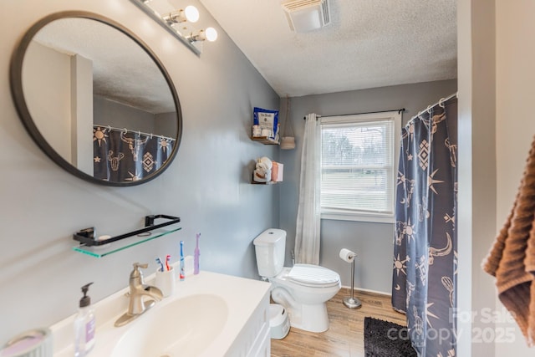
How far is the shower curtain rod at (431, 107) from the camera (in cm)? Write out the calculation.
Edges: (406, 124), (457, 94)
Real size across the view ≈ 34.5 cm
Apparent size = √((457 - 406)² + (124 - 94)²) = 59 px
Focal length ≈ 210 px
Depth = focal length · real size / apparent size = 210 · 34.5 / 59 = 122.8 cm
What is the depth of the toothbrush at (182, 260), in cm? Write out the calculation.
Edges: (182, 240), (182, 279)
Real size across the view ≈ 19.2 cm
Apparent size = 279 - 240 = 39 px
Depth = focal length · real size / apparent size = 210 · 19.2 / 39 = 103.4 cm
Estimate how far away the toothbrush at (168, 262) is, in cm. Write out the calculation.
Edges: (167, 254), (168, 271)
Real size across the view ≈ 7.2 cm
Apparent size = √((168 - 167)² + (271 - 254)²) = 17 px
Depth = focal length · real size / apparent size = 210 · 7.2 / 17 = 88.9 cm
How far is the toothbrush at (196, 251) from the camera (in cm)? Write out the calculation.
Edges: (197, 233), (196, 274)
Real size across the view ≈ 21.9 cm
Apparent size = √((197 - 196)² + (274 - 233)²) = 41 px
Depth = focal length · real size / apparent size = 210 · 21.9 / 41 = 112.2 cm
